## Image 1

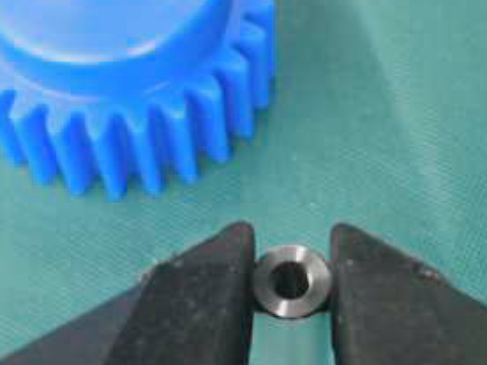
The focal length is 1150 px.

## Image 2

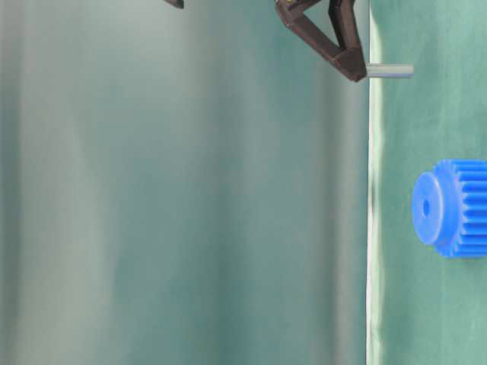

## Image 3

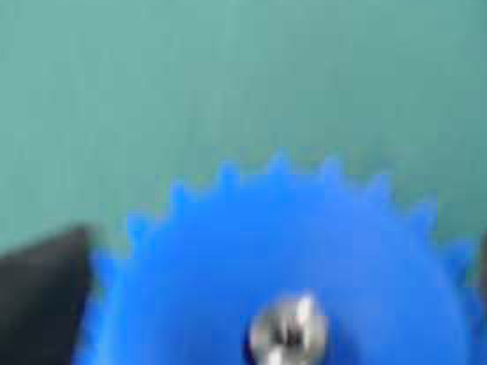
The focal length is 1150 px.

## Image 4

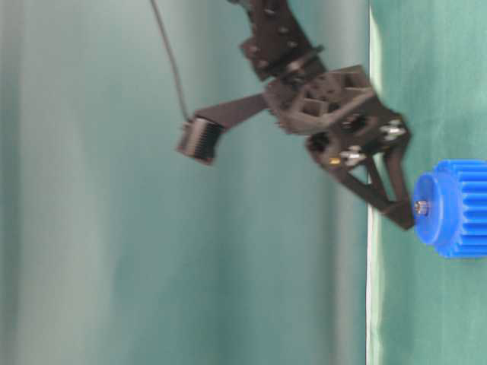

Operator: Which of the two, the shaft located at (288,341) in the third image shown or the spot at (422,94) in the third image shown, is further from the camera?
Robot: The spot at (422,94) in the third image shown
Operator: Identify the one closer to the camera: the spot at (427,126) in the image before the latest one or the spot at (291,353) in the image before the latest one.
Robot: The spot at (291,353) in the image before the latest one
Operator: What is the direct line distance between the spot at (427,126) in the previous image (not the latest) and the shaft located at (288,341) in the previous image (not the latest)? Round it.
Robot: 3 inches
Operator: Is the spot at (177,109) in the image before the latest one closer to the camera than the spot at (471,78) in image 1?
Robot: Yes
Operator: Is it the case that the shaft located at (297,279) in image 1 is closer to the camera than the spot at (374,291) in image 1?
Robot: No
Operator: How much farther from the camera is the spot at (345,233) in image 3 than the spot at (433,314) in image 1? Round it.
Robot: 3 inches
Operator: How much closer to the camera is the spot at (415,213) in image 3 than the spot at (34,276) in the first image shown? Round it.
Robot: 3 inches
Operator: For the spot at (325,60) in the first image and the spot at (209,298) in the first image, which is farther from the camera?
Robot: The spot at (325,60) in the first image
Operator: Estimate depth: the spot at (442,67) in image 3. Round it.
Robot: 10 inches
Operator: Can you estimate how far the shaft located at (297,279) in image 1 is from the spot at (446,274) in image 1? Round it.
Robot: 5 inches
